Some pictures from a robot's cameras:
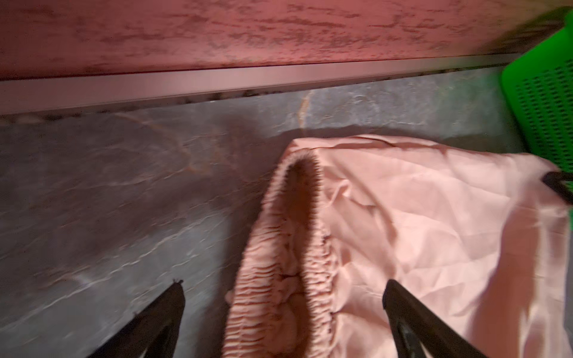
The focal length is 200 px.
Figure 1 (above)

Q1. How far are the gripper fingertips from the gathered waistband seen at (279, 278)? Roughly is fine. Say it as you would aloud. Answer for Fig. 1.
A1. two inches

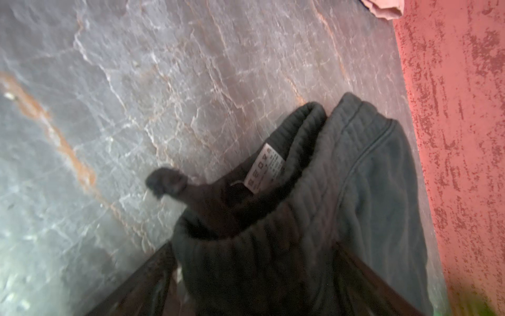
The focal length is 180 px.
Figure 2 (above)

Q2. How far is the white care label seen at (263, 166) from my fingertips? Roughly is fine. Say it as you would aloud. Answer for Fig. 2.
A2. two inches

